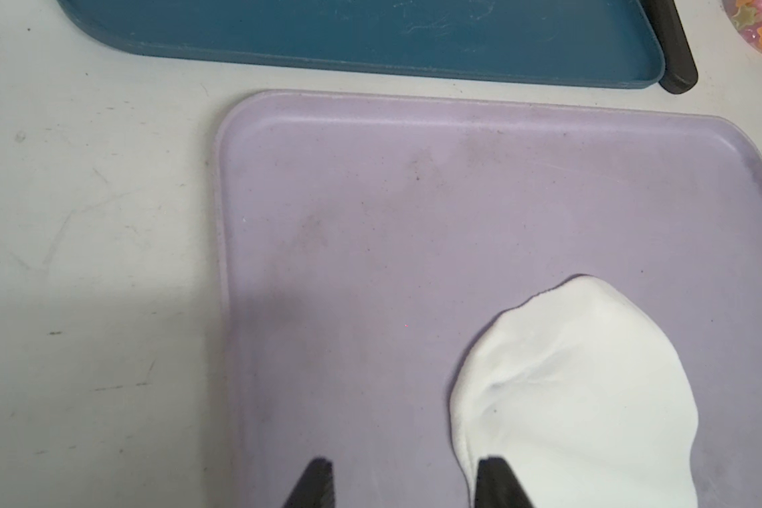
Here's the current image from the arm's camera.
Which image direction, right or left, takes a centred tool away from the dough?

left

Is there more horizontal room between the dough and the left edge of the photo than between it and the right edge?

yes

